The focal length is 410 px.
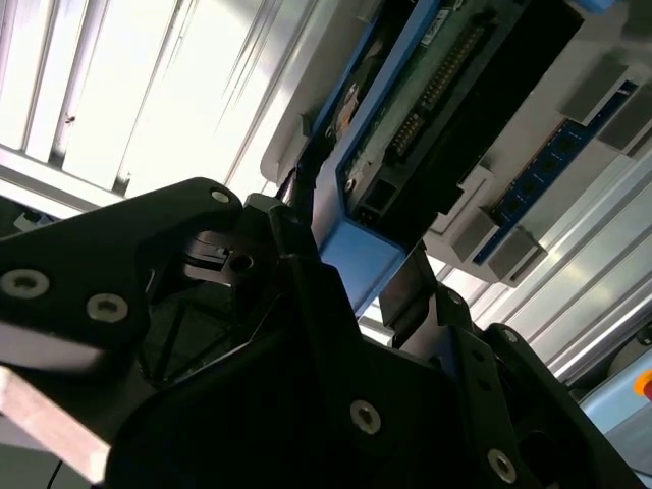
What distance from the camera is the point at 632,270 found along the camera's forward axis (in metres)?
0.327

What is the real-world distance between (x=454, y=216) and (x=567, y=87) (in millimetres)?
101

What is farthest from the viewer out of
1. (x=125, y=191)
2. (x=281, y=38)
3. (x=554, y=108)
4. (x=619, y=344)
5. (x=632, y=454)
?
(x=632, y=454)

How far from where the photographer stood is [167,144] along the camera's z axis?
25.2cm

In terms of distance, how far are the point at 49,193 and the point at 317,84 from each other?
0.188 meters

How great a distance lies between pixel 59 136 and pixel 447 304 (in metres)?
0.249

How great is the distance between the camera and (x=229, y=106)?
0.793ft

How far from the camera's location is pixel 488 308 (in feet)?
1.113

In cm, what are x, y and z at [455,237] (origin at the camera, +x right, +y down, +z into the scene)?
(9.2, -0.3, 28.2)

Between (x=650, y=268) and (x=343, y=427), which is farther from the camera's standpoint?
(x=650, y=268)

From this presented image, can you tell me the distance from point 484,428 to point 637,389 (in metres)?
0.366

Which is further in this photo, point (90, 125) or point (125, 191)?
point (125, 191)

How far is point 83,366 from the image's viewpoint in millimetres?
60

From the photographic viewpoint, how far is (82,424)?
0.057 meters

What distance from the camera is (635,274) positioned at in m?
0.330

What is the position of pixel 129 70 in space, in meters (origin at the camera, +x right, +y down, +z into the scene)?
(-0.111, -0.098, 0.228)

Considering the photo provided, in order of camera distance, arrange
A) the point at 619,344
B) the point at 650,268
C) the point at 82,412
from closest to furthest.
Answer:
the point at 82,412 < the point at 650,268 < the point at 619,344

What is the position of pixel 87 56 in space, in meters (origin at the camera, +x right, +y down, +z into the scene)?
(-0.133, -0.103, 0.223)

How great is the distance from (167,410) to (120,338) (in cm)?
1.3

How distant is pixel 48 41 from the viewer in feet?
0.714

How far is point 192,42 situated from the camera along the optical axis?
222mm

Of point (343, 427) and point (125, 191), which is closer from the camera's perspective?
point (343, 427)

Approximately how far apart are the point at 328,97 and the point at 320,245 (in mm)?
136
